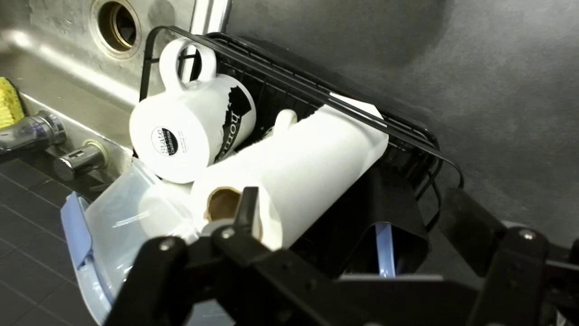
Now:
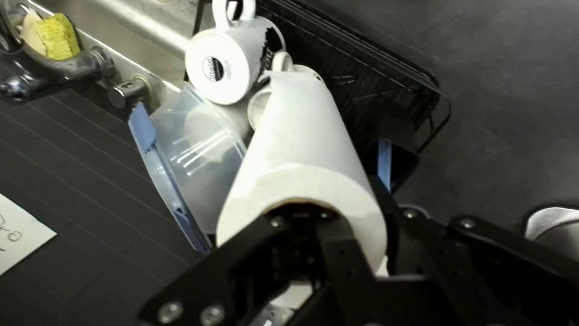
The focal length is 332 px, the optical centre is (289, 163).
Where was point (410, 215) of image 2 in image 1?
on the gripper
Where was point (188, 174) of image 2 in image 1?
hidden
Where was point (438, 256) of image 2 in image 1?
on the gripper
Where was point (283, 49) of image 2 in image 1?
[252, 110]
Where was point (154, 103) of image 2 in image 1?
[111, 171]
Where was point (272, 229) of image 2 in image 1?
on the gripper
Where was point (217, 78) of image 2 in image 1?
[170, 152]
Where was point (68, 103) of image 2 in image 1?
[11, 175]
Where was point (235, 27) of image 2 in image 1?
[190, 91]
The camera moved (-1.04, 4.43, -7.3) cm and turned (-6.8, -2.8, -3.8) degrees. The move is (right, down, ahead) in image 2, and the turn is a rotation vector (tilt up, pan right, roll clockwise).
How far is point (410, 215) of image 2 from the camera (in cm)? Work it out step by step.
Match in image 1: it moves with the camera, so can't triangulate
Estimated depth ≈ 12.6 cm
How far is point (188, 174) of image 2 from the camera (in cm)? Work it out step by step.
Match in image 1: hidden, so can't triangulate
Estimated depth ≈ 35.2 cm
